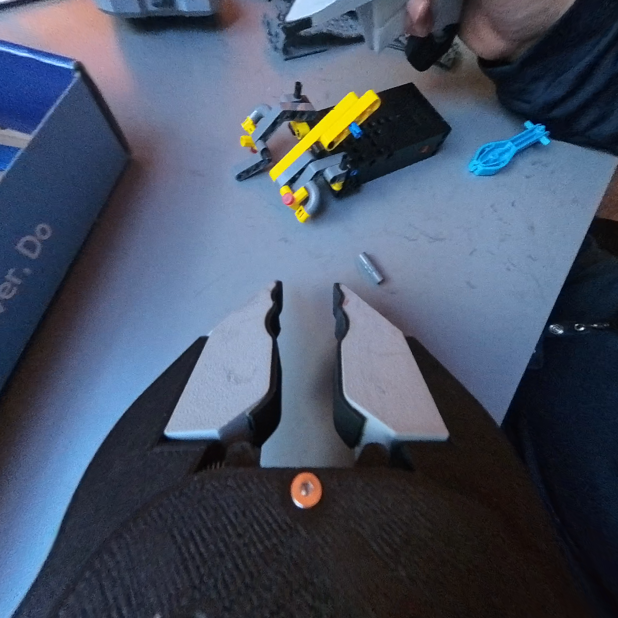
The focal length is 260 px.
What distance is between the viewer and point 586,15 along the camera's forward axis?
17.9cm

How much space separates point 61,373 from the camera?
0.475 feet

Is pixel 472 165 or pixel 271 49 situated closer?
pixel 472 165

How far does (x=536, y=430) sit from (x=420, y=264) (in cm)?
16.5

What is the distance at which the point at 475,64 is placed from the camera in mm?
276

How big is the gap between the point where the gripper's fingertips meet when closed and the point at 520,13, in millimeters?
234

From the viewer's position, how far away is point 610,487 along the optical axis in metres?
0.171

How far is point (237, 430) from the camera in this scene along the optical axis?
0.065 metres

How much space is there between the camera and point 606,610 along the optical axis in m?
0.181

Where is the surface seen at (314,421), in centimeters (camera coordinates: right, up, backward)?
(0.4, -6.6, -15.3)

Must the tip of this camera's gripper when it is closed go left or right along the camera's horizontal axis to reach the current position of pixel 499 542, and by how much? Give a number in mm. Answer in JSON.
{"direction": "right", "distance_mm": 32}

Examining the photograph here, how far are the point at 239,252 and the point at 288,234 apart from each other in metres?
0.037

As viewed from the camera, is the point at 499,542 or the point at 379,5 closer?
the point at 499,542

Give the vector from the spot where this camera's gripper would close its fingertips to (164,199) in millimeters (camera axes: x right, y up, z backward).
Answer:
(-103, 64, -34)

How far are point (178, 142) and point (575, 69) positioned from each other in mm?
317

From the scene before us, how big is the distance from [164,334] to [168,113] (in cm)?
18.3

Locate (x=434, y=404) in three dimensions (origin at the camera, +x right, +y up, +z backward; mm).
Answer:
(34, -26, -70)

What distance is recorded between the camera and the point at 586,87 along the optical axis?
0.213 metres

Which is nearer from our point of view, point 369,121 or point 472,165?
point 369,121

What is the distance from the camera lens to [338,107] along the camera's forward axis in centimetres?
15.9

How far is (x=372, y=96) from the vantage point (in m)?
0.151

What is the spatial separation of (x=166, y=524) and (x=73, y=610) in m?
0.013

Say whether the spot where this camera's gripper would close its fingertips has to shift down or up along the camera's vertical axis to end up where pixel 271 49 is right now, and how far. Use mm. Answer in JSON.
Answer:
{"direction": "up", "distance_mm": 231}

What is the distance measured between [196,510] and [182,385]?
3.6cm

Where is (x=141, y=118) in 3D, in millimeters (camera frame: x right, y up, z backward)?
(-132, 150, -205)

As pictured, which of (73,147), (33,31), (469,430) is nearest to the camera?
(469,430)

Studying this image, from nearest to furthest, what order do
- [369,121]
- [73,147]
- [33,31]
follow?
[73,147] < [369,121] < [33,31]
